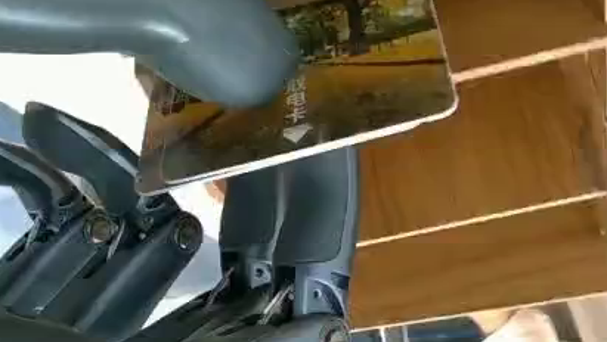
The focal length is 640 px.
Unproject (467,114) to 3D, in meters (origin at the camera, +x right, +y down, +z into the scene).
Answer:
(0.053, -0.018, 0.209)

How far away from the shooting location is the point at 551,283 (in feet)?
0.68

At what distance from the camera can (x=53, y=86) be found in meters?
0.31

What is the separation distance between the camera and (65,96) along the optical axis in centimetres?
31.8

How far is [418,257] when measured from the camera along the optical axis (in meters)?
0.23

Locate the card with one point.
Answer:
[300, 84]

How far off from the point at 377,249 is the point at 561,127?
7.8cm

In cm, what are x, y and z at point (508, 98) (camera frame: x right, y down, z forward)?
(6.5, -2.3, 20.5)

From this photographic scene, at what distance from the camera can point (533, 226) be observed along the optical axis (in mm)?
217

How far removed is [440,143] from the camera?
209 millimetres

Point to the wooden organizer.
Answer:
(603, 64)

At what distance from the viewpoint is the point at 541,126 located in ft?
0.65

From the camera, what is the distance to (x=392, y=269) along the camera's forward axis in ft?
0.76
